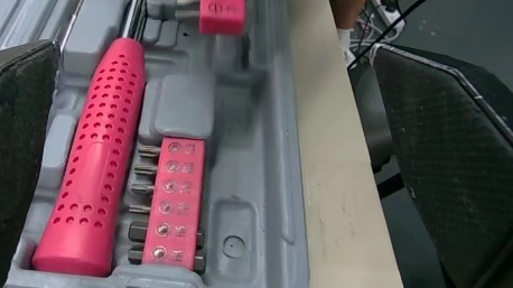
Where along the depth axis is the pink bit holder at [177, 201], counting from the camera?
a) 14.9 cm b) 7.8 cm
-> a) 14.9 cm
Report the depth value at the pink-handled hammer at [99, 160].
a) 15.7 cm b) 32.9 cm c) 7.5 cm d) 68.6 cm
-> a) 15.7 cm
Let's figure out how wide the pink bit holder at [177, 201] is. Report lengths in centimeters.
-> 1.7 cm
